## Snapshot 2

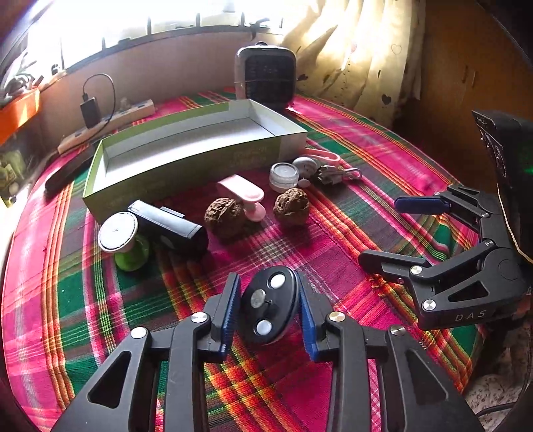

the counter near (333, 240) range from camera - 6.3 inches
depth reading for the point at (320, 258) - 5.8 inches
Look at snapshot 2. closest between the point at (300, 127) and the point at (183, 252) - The point at (183, 252)
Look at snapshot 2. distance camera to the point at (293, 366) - 3.9 inches
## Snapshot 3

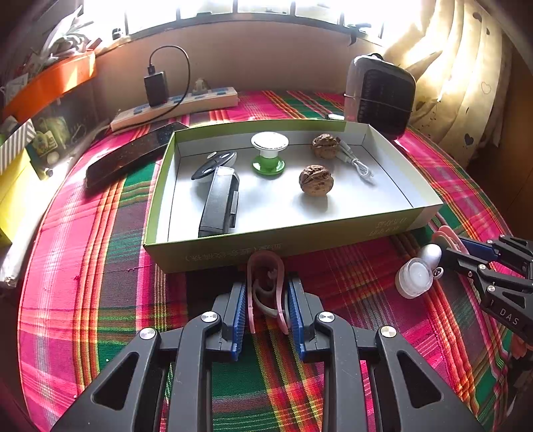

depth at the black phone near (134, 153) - 8.4 inches
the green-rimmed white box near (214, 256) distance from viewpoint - 4.8 inches
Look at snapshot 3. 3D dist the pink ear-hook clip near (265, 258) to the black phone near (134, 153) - 8.8 inches
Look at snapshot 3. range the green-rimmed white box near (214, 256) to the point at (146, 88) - 14.3 inches
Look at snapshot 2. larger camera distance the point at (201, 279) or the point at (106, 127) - The point at (106, 127)
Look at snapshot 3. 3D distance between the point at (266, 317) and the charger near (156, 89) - 16.0 inches
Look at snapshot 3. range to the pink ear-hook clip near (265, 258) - 5.0 inches
